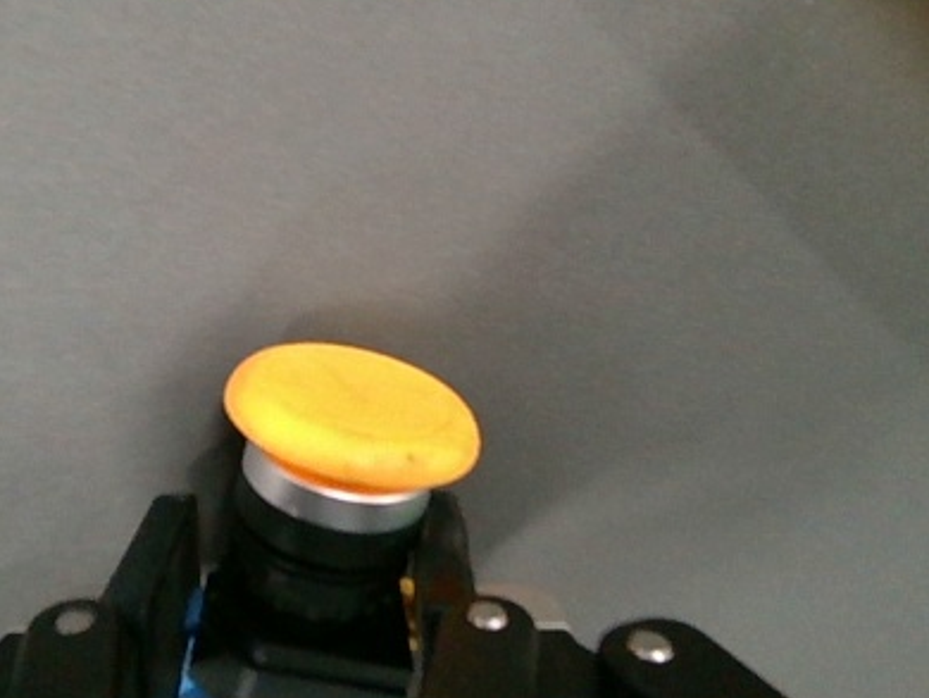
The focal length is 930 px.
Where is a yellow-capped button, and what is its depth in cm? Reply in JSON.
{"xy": [351, 420], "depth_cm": 13.6}
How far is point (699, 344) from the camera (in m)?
0.165
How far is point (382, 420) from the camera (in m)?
0.138
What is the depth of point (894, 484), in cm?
17.5
